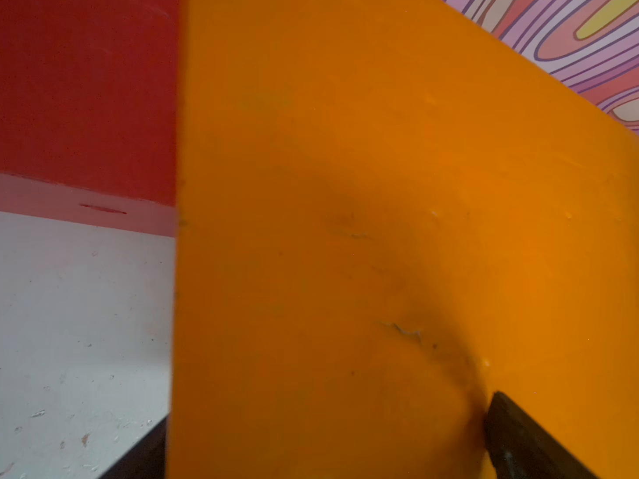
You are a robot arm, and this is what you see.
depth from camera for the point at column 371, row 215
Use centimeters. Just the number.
8.8

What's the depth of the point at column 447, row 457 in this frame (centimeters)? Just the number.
8.3

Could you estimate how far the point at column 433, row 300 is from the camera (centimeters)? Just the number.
9.1

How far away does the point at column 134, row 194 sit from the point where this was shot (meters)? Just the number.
0.160

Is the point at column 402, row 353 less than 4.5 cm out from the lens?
No.

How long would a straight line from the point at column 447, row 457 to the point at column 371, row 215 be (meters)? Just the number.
0.070

